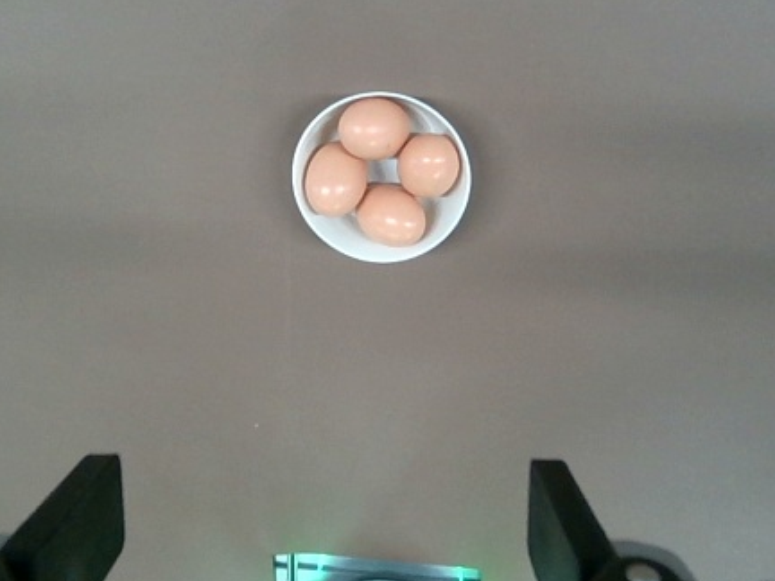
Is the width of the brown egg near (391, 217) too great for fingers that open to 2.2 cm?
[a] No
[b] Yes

b

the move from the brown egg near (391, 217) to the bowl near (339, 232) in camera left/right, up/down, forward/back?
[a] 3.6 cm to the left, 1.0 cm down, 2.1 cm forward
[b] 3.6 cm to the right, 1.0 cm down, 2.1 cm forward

a

